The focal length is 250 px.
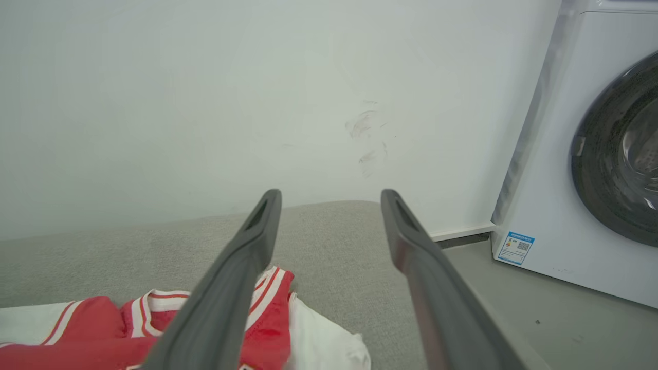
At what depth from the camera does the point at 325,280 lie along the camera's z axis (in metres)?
0.302

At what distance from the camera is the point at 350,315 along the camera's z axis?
26.1 centimetres

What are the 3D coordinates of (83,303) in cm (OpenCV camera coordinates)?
(-24.2, 11.8, 23.4)

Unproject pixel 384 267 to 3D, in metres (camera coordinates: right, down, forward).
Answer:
(0.074, 0.111, 0.330)

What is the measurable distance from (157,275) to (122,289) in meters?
0.035

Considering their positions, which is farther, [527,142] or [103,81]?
[527,142]

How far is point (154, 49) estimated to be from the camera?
452 millimetres

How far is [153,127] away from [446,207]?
834mm

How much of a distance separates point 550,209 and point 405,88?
537 millimetres

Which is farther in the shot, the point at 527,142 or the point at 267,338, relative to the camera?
the point at 527,142

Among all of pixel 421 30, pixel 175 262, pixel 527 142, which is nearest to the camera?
pixel 175 262

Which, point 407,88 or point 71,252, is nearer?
point 71,252

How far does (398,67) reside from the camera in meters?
0.590

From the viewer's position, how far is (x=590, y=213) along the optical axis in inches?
25.00

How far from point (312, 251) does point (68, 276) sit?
300 millimetres

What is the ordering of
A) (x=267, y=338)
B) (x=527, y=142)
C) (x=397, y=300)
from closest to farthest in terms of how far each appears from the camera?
1. (x=267, y=338)
2. (x=397, y=300)
3. (x=527, y=142)

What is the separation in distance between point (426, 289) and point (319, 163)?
0.572m

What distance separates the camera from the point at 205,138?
0.539m

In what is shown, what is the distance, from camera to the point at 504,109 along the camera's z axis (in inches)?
28.37

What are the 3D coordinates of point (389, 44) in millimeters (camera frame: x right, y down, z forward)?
(140, -318, 563)

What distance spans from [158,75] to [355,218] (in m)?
0.464

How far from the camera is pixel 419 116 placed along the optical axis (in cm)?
65.7

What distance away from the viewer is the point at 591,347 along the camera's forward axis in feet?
1.853
